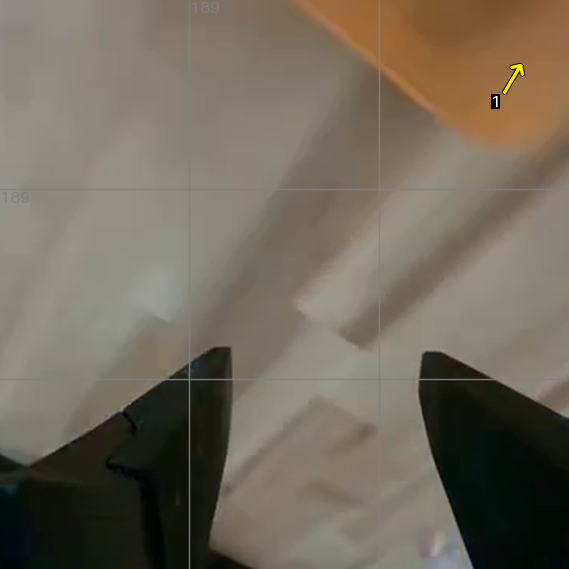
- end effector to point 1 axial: 9.9 centimeters.
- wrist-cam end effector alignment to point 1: Right: 7.2 centimeters; up: 6.8 centimeters.
